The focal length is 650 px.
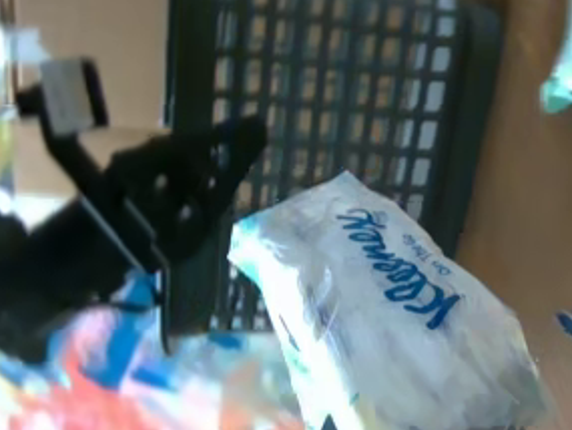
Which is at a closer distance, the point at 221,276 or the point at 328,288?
the point at 328,288

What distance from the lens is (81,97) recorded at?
15.17 inches

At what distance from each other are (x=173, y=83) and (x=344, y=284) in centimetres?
48.4

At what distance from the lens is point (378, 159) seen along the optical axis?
592mm

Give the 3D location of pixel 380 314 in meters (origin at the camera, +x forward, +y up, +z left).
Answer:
(0.083, -0.013, -0.012)

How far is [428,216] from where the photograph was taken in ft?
2.03

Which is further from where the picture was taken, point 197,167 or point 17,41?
point 17,41

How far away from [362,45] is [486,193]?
6.55 inches

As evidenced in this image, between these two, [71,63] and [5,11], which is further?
[5,11]

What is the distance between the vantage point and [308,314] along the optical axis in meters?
0.09

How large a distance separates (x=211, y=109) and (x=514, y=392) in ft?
1.69

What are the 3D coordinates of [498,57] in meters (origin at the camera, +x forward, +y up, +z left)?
(0.557, 0.141, -0.190)

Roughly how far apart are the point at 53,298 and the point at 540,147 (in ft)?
1.07

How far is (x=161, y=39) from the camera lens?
3.318 ft

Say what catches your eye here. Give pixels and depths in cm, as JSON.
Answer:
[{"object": "pack", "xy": [388, 320], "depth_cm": 8.2}]

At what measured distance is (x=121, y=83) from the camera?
105.0cm

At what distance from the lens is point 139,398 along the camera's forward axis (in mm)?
1308

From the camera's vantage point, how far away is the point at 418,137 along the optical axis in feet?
1.91
